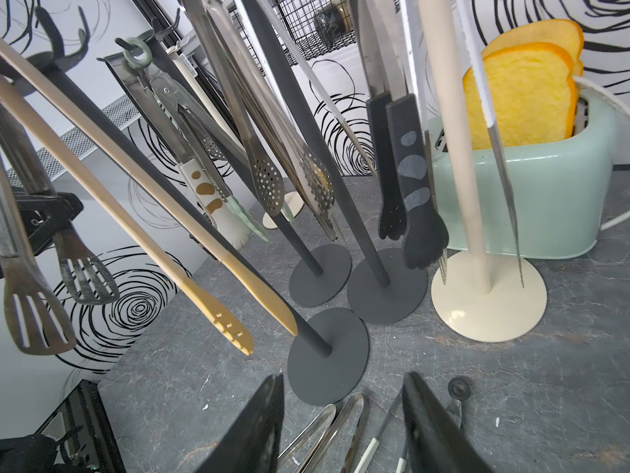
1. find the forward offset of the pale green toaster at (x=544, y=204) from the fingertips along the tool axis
21.6 cm.
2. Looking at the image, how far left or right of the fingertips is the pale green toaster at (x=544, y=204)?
Right: 22.4 cm.
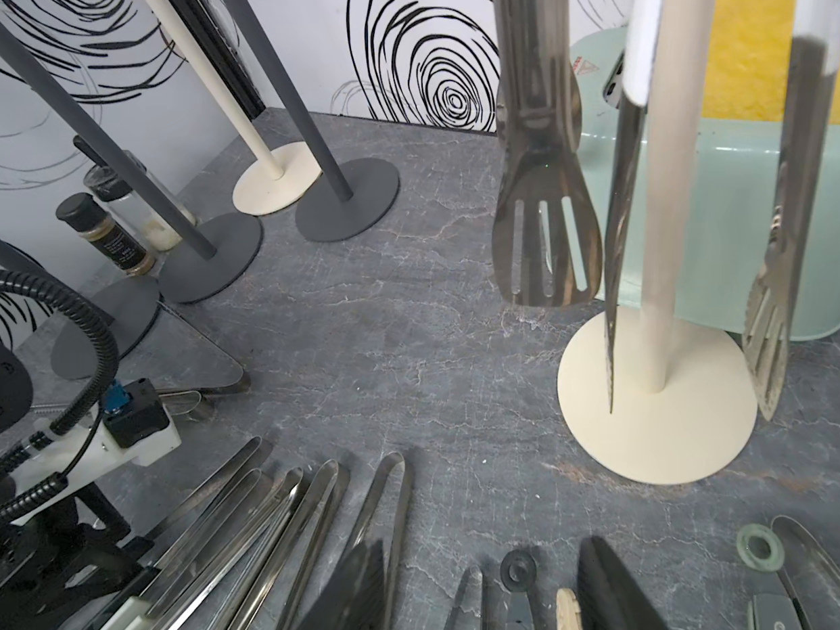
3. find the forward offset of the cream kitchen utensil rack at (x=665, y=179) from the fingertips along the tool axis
13.2 cm.
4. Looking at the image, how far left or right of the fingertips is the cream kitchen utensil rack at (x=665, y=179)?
Right: 7.8 cm.
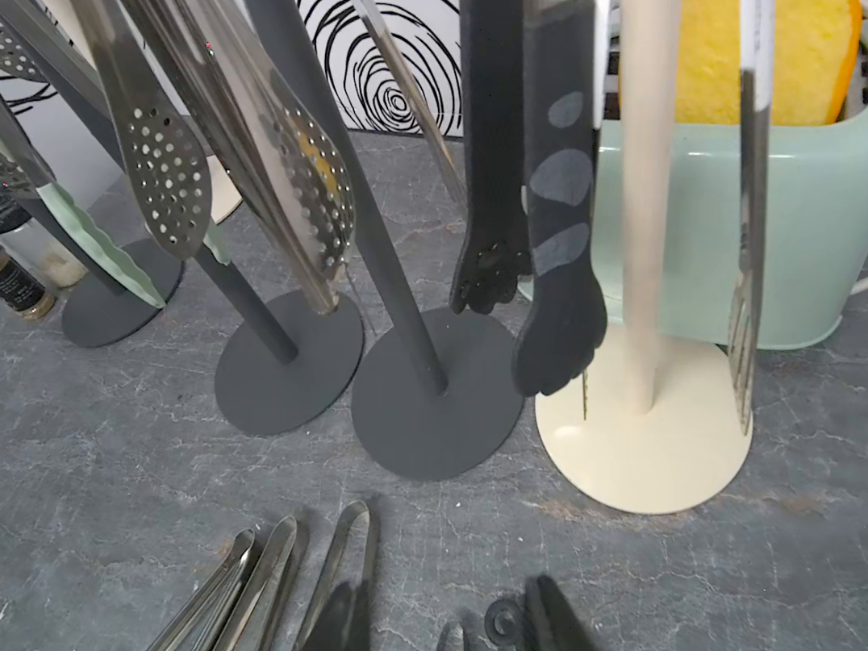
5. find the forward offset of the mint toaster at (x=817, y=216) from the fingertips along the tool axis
20.6 cm.
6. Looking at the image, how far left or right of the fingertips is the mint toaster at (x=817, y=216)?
Right: 19.1 cm.
